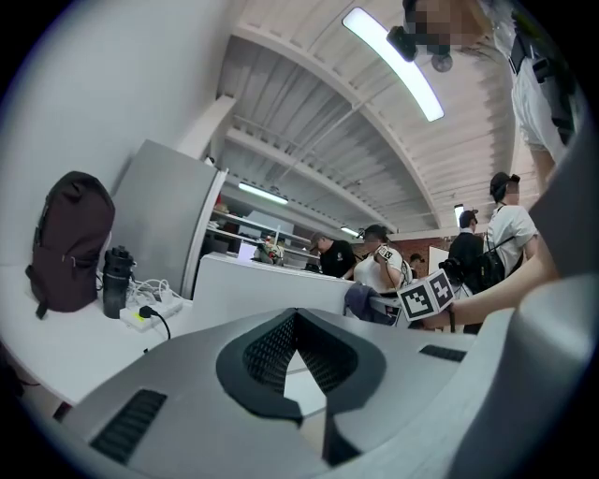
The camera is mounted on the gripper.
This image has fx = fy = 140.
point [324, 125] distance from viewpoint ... 1.68 meters
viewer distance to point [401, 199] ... 2.91 meters
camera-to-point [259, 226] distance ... 3.43 meters
